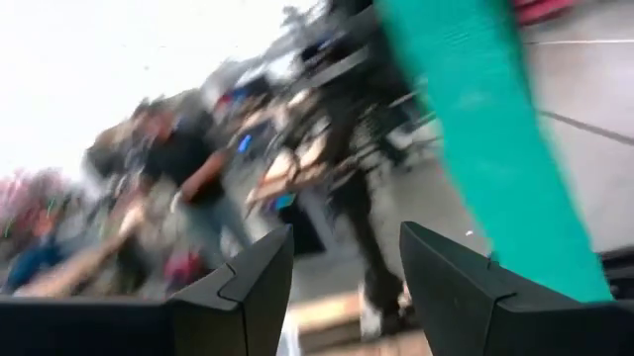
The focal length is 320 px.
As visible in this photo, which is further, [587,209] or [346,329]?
[587,209]

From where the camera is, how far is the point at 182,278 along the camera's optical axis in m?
2.52

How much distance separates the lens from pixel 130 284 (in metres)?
2.44

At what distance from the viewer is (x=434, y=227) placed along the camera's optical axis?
2327mm

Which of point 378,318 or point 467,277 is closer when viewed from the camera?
point 467,277

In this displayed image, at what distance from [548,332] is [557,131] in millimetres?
3313

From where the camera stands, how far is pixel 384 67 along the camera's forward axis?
0.836ft

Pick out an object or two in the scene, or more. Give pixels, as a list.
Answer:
- strip (485, 148)

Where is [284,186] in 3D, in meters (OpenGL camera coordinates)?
(-0.224, -0.038, -2.101)

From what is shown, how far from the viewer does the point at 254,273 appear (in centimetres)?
6.8

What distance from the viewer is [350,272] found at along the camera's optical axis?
2.20 meters

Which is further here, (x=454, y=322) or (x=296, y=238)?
(x=296, y=238)

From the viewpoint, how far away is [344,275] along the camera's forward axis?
7.214 ft

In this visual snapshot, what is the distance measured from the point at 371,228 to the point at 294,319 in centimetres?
45.1

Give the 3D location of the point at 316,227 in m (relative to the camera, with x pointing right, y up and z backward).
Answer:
(-0.019, -0.348, -2.364)

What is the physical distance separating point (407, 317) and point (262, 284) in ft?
2.54

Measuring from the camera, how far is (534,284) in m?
0.06

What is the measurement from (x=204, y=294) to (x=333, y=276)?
7.451 feet
